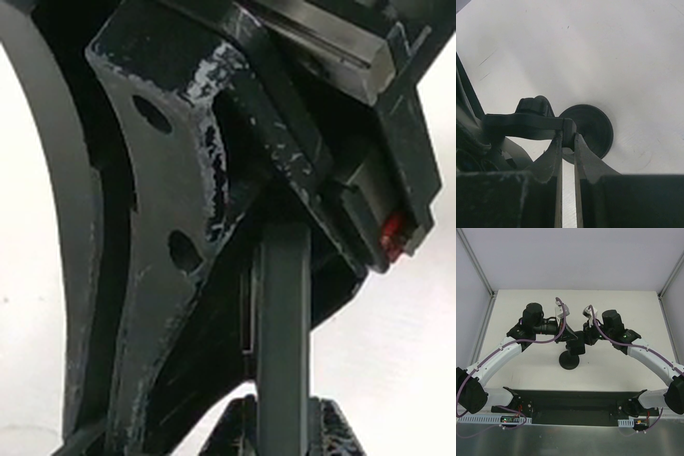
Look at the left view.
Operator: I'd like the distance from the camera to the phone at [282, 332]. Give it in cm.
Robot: 13.2 centimetres
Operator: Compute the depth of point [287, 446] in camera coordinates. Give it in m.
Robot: 0.120 metres
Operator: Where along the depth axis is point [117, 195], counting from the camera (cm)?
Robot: 15.9 centimetres
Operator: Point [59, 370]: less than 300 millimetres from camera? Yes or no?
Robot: no
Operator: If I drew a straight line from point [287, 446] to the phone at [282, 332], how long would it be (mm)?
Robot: 20 millimetres
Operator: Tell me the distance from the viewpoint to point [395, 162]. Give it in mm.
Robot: 159 millimetres
